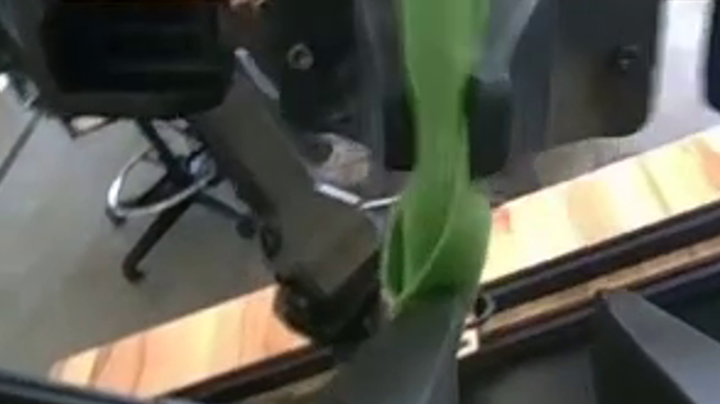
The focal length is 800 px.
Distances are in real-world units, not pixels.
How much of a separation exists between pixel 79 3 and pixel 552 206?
590mm

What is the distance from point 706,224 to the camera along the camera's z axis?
592 millimetres

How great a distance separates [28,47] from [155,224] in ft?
8.123

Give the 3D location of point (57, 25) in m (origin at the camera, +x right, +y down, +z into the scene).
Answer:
(-0.062, -0.037, 0.174)

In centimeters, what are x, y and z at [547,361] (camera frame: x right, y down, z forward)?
(14.2, 11.9, 58.6)

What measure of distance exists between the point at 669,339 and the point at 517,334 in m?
0.526

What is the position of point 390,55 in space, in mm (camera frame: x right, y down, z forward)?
(4, -18, 96)

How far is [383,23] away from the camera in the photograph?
0.338 ft

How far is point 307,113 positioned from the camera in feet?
0.521

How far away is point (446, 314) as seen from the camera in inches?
3.70

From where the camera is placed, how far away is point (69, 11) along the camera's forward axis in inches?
6.89

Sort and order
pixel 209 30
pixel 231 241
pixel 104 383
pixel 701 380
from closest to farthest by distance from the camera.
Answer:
pixel 701 380, pixel 209 30, pixel 104 383, pixel 231 241

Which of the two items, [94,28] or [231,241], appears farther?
[231,241]

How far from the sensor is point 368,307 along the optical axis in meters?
0.579

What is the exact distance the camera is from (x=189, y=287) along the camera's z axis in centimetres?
231.5

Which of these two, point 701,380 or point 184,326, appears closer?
point 701,380

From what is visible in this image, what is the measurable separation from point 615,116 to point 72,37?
115 mm

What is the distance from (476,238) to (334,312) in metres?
0.476

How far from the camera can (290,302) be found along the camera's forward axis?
57.7 cm

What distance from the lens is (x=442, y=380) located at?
8.1 centimetres

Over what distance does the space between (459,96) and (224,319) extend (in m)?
0.721

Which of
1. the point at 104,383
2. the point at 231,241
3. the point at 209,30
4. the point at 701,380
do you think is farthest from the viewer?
the point at 231,241

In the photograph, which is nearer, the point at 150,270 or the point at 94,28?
the point at 94,28
